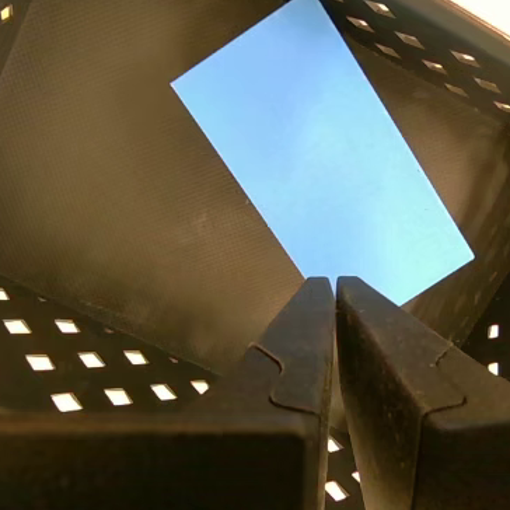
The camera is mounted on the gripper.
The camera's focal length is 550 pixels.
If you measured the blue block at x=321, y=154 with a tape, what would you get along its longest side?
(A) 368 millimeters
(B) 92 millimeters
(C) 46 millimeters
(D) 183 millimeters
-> B
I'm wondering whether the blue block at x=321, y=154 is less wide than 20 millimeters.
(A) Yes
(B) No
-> B
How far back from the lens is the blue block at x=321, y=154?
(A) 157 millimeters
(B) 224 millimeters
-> A
